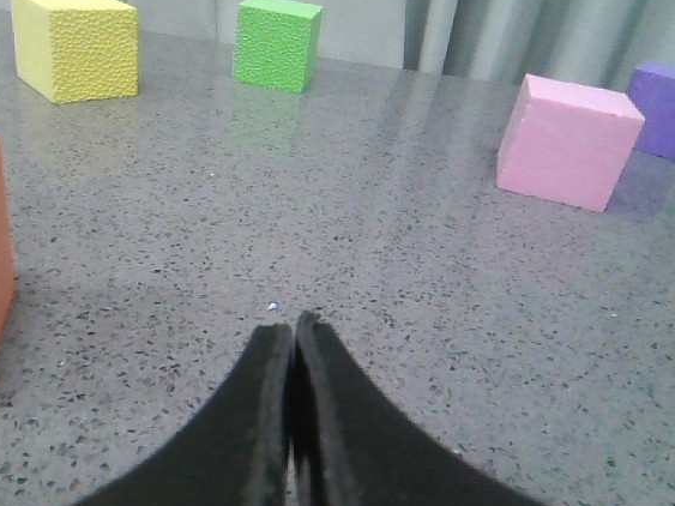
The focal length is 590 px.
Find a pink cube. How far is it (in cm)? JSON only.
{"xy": [572, 132], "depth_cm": 33.9}
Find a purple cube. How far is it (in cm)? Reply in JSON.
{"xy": [652, 82], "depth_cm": 45.5}
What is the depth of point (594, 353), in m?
0.23
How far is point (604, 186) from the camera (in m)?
0.35
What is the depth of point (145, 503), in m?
0.06
